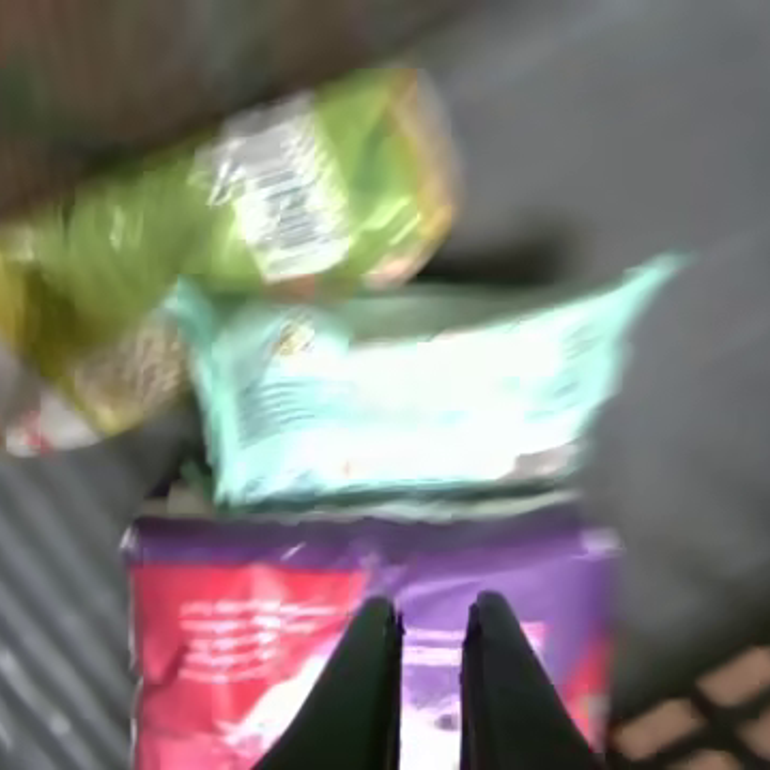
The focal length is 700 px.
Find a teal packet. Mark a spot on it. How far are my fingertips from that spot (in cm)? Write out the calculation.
Where the fingertips would meet: at (412, 632), depth ≈ 9.5 cm
Teal packet: at (424, 388), depth ≈ 18.7 cm
Forward = object depth - fingertip depth = 18.7 - 9.5 = 9.2 cm
Right of the fingertips ≈ 0.2 cm
Down from the fingertips ≈ -3.3 cm
Total distance = sqrt(forward^2 + right^2 + down^2) = sqrt(9.2^2 + 0.2^2 + (-3.3)^2) = 9.8 cm
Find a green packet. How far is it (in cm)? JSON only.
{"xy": [296, 206], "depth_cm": 15.4}
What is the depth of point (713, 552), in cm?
25.5
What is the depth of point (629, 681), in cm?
25.6
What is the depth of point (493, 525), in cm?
19.3
